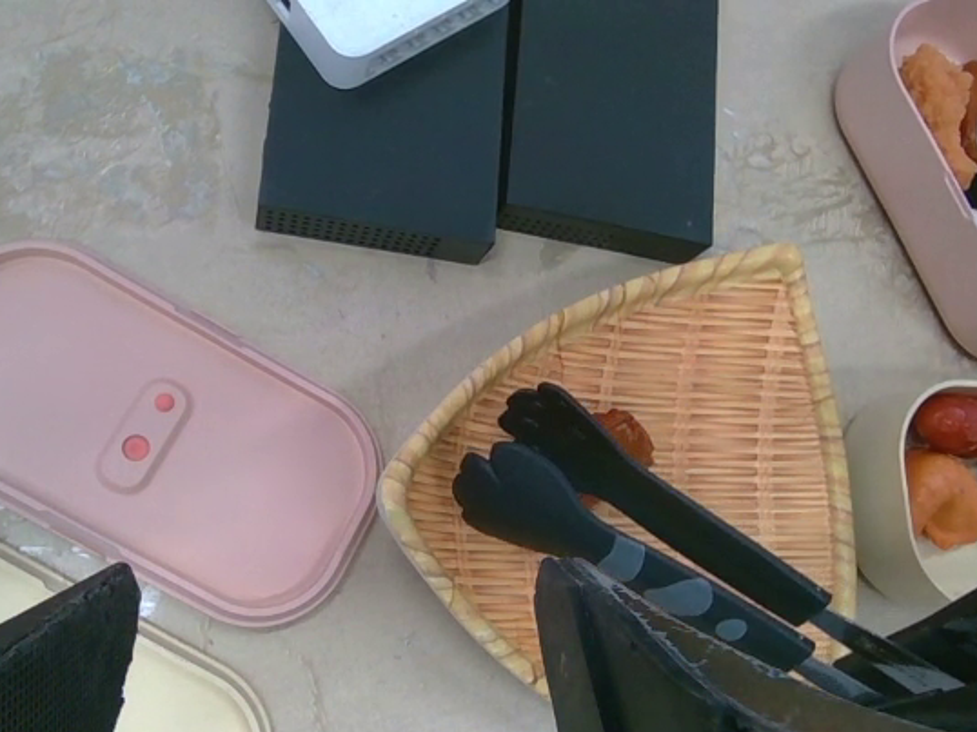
Which sideways direction, as seen in the image, moves the gripper toward the food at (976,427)? Right
Is the gripper's fingertip position short of the food after moving 10 centimeters forward? Answer yes or no. Yes
To move the food at (976,427) onto the spot where the pink lid at (82,400) is, which way and how far in camera left/right, up/down and forward/back? Round it. Left 38 centimeters, then up 1 centimeter, then back 4 centimeters
